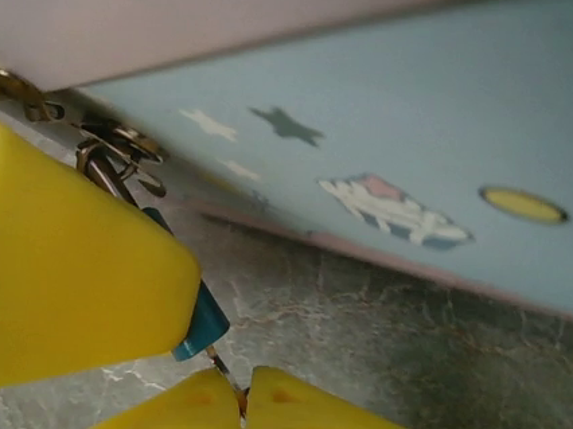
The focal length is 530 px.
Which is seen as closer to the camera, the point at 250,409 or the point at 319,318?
the point at 250,409

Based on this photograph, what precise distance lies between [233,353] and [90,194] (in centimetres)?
8.9

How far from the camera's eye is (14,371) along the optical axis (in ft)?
0.205

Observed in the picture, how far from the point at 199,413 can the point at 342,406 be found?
2.1cm

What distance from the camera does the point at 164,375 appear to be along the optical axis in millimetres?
160

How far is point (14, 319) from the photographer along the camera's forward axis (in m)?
0.062

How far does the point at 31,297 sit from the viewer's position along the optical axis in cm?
6.3

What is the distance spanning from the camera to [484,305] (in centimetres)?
11.0

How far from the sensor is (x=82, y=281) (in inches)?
2.66

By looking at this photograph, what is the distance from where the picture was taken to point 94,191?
0.225ft

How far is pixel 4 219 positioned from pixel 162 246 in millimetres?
22

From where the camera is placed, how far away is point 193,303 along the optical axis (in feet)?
0.266

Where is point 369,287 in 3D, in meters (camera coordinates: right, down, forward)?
(0.019, 0.017, 0.127)

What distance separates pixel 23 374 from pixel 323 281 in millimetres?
84

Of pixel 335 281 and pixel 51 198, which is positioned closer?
pixel 51 198

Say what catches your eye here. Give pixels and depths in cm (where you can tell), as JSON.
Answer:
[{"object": "key", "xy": [230, 375]}, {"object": "tin", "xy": [416, 121]}, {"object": "grey table", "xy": [456, 351], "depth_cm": 11.1}, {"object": "padlock", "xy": [202, 326], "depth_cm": 8.3}, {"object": "metal hasp", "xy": [14, 84]}]

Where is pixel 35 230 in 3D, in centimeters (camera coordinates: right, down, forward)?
(-3.1, 0.2, 6.3)

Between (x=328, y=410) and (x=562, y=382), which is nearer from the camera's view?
(x=328, y=410)
